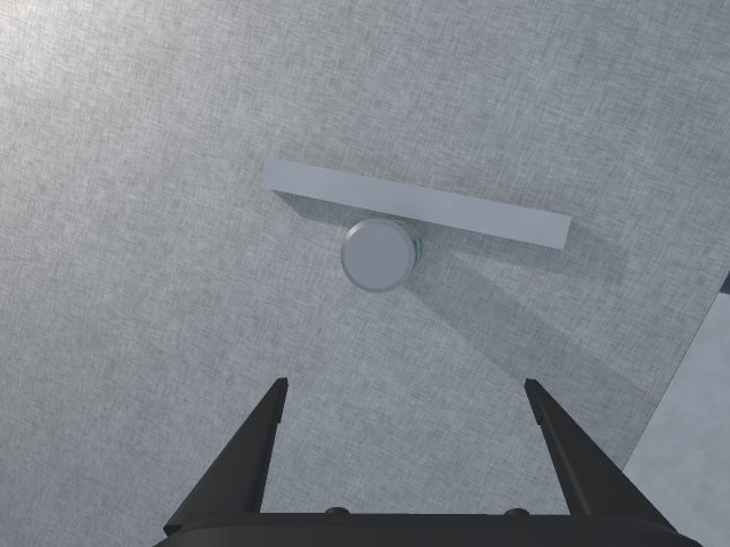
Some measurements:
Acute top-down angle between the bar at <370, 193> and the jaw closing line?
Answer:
about 12 degrees
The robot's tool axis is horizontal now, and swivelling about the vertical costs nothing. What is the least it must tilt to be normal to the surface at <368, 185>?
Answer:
about 90 degrees
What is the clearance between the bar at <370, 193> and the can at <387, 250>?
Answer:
about 4 millimetres
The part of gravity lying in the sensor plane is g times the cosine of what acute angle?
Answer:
about 78 degrees
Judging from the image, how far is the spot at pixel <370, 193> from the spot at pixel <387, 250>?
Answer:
about 123 millimetres
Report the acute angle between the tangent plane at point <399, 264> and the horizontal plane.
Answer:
about 1 degree
